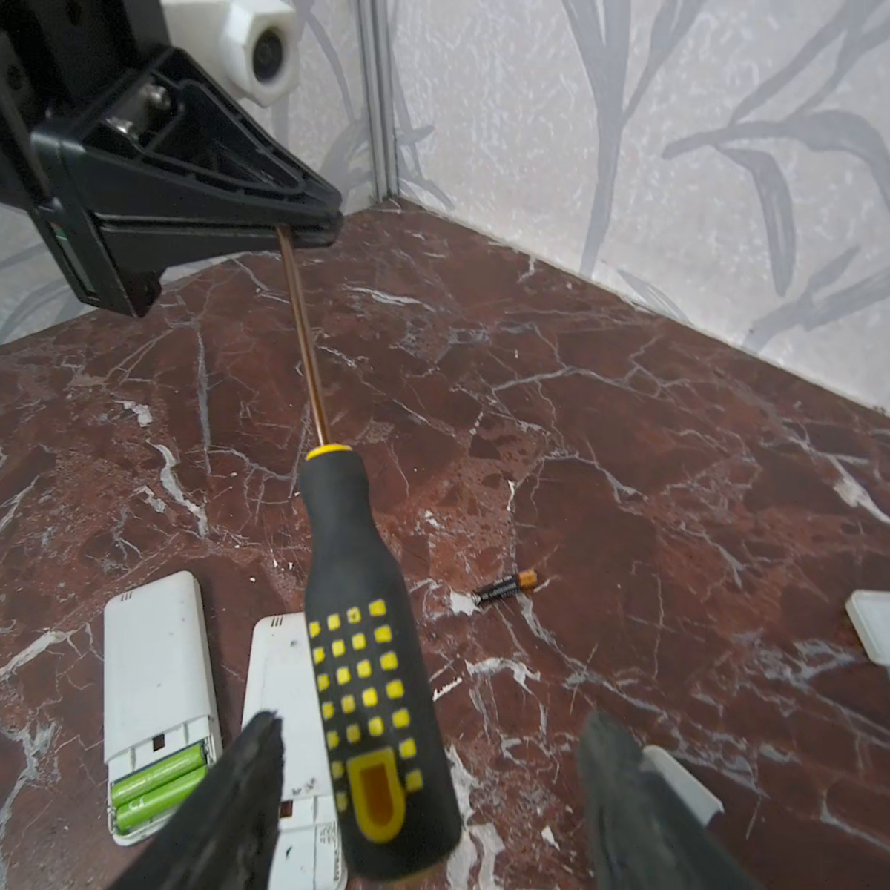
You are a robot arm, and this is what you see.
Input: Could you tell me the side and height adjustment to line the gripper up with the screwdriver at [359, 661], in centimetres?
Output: Slide 1.2 cm left and 0.6 cm up.
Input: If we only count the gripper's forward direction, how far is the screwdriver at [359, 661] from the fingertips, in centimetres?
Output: 1.1 cm more.
